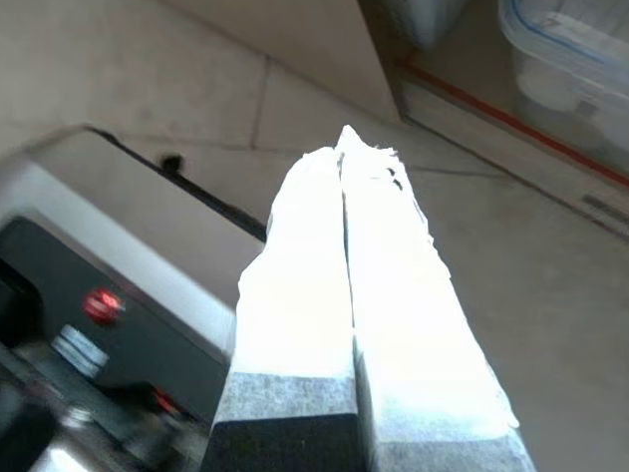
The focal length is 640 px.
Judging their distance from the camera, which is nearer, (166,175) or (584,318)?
(166,175)

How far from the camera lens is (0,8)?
0.957 m

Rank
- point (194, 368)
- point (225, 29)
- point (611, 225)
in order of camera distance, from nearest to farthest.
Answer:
point (194, 368)
point (611, 225)
point (225, 29)

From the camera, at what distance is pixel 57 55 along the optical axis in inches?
36.05

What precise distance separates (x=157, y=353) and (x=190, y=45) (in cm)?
49.1

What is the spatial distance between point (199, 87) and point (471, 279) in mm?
430

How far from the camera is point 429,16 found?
0.610 meters

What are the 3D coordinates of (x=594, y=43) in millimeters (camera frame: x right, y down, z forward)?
(188, -130, 432)

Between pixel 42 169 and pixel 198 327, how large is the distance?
0.723 ft

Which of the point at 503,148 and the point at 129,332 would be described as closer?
the point at 129,332

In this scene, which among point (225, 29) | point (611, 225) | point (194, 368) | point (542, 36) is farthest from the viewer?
point (225, 29)

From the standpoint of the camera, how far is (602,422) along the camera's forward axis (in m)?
0.668

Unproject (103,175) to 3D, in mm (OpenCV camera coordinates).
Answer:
(-192, -55, 568)

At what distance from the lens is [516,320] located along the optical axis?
27.73 inches

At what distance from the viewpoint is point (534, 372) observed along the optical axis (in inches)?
27.21

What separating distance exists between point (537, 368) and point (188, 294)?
38.6cm

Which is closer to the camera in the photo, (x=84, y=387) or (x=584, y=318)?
(x=84, y=387)

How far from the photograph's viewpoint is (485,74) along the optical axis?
25.92 inches

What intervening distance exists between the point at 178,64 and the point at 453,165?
396mm

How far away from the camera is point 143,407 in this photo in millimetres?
578

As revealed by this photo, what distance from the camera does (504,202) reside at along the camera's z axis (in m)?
0.729

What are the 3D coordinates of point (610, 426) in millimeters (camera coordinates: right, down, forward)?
(296, 191, 665)

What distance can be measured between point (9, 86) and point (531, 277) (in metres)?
0.773
